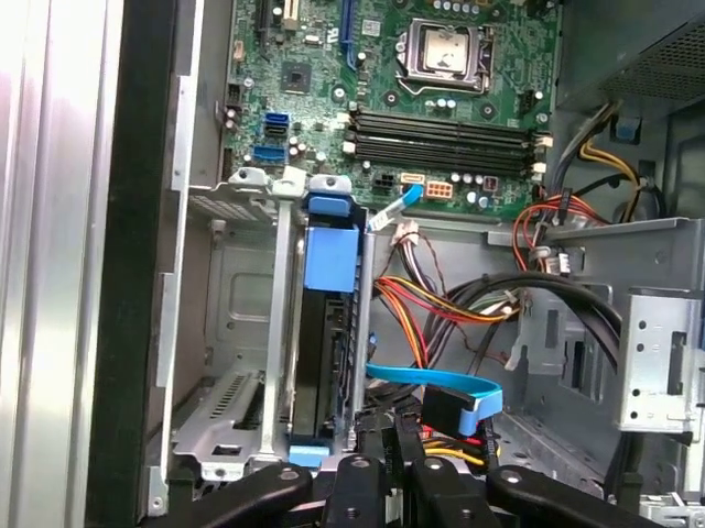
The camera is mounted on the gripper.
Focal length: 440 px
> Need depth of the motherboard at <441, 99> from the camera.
32.5 cm
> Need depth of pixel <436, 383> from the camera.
22.8 cm
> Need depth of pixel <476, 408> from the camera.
14.0 cm
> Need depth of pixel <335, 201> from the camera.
17.8 cm
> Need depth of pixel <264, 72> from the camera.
31.9 cm
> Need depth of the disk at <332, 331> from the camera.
19.0 cm
